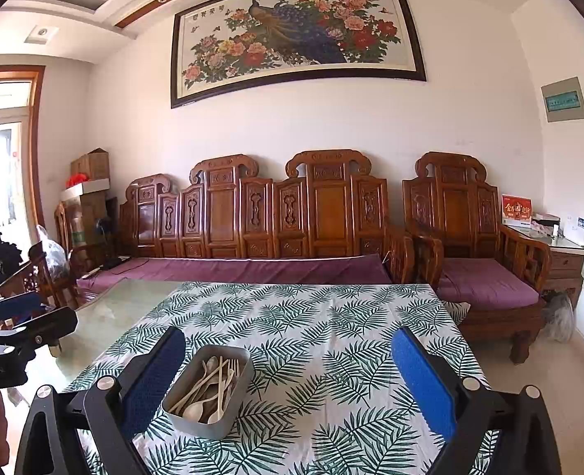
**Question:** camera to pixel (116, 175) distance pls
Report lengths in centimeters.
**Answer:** 186.7cm

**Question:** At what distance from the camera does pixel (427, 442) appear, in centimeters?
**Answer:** 26.7cm

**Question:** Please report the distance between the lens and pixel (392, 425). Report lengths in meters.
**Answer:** 0.321m

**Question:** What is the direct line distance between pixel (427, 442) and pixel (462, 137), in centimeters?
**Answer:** 168.4cm

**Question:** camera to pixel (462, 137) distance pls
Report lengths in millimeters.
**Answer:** 1298mm

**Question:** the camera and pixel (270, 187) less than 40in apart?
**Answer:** No

